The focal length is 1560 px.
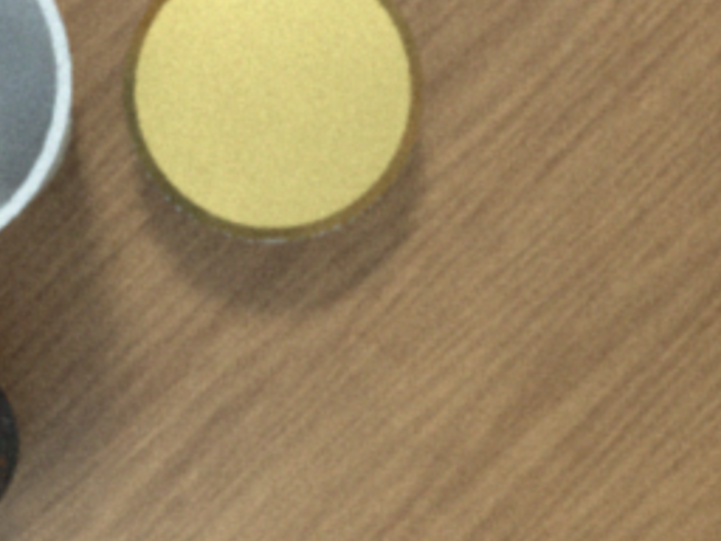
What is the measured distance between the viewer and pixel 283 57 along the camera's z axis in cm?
43.5

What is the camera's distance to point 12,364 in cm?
46.7

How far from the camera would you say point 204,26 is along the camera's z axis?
434 millimetres

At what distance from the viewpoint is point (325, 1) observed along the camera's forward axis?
43.6cm

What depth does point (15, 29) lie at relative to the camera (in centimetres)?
45.2

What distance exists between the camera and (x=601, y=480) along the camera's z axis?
1.566ft

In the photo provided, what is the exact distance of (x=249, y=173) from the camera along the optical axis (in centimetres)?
43.5

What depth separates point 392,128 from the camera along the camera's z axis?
437mm
